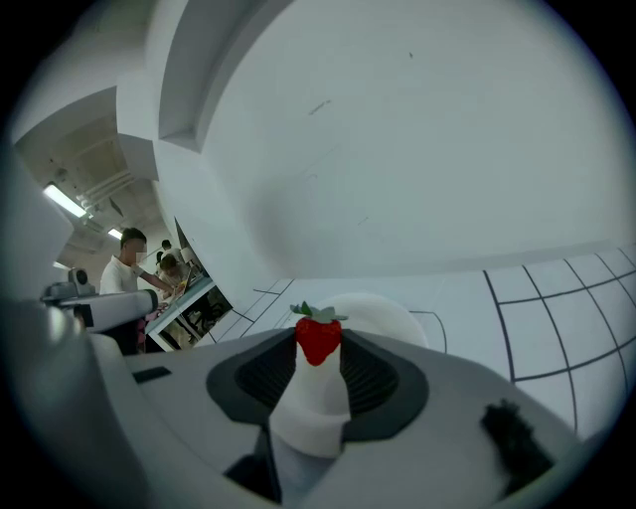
If I'm looking through this camera, how far away is the point at x=382, y=257?
Answer:
~307 millimeters
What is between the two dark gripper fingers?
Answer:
A red strawberry with green leaves is between the gripper fingers.
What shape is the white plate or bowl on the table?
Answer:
It looks round.
What's the z-distance of the strawberry @ x=318, y=338 from the camera?
Answer:
~101 millimeters
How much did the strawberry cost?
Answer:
Can't tell from the photo.
